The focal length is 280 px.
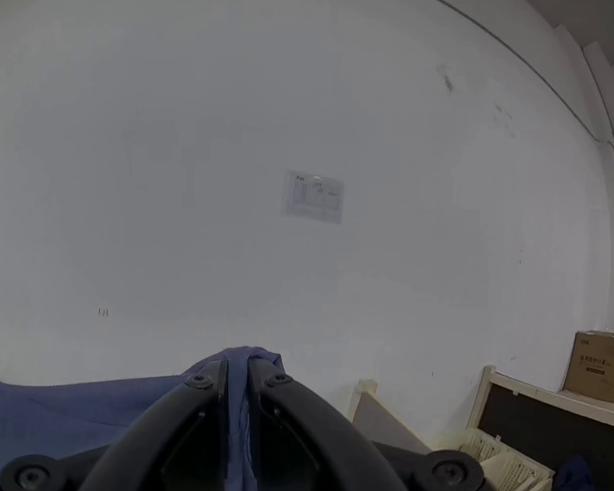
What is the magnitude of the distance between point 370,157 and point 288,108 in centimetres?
36.9

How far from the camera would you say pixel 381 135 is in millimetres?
1097

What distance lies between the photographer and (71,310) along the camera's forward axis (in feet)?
2.31

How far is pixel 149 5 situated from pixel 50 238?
112.5cm

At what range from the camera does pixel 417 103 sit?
118.0cm

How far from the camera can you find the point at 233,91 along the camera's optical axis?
3.012ft

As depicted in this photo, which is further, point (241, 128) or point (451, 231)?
point (451, 231)

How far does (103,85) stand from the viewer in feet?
2.49

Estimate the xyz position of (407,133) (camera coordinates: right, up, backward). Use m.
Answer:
(0.459, 0.480, -1.142)

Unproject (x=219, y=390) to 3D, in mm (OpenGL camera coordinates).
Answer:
(-26, -46, -77)

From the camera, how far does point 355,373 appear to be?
39.67 inches

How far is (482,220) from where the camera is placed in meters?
1.25

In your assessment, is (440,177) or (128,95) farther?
(440,177)

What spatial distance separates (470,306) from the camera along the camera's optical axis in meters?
1.21

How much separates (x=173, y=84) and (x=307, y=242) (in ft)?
2.53

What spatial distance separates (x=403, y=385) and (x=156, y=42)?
175.5cm

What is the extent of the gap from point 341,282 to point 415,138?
71.8 cm

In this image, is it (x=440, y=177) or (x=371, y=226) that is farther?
(x=440, y=177)

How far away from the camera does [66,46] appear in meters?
0.69

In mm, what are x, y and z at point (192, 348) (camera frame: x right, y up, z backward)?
(-367, -347, -834)

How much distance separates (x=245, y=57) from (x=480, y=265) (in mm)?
1398
